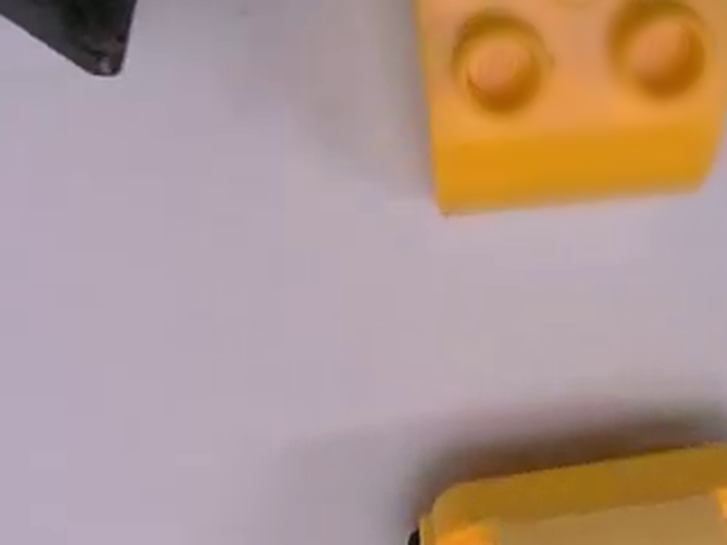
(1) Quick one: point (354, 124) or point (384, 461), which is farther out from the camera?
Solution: point (384, 461)
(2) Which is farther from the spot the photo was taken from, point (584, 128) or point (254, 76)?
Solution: point (254, 76)
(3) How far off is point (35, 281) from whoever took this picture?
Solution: ~5.1 in
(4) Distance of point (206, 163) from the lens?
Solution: ~4.7 in
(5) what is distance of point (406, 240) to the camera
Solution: ~4.9 in
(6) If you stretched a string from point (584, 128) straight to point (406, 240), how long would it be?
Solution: ~1.5 in
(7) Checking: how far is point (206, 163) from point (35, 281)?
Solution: ~1.2 in
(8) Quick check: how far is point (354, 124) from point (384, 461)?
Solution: ~2.3 in
